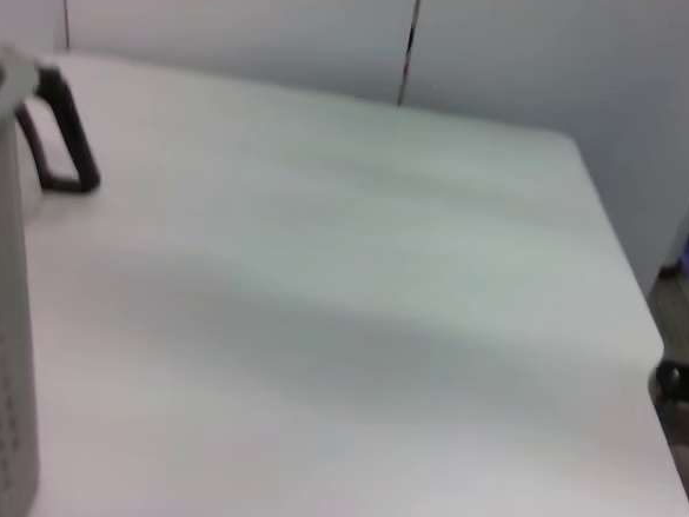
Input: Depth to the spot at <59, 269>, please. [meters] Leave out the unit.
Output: 0.456
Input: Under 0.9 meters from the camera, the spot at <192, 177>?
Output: yes
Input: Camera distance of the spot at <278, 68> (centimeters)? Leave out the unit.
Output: 83.3
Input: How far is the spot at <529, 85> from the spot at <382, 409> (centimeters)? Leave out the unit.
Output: 57.4
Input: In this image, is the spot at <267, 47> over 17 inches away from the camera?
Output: yes
